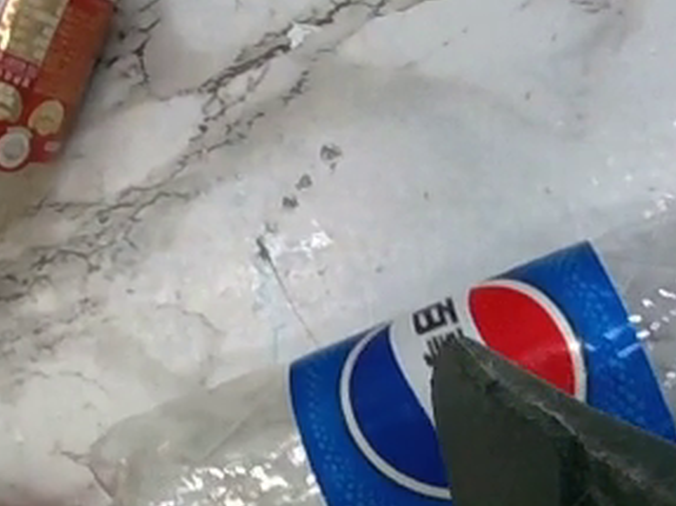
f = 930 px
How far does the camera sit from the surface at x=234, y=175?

282 millimetres

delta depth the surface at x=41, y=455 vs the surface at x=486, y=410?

170 millimetres

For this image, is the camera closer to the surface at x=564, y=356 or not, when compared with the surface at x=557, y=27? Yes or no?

yes

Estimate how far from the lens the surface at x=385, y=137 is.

270 millimetres

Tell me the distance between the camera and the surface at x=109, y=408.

290 millimetres

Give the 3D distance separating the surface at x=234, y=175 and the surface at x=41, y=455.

114 millimetres

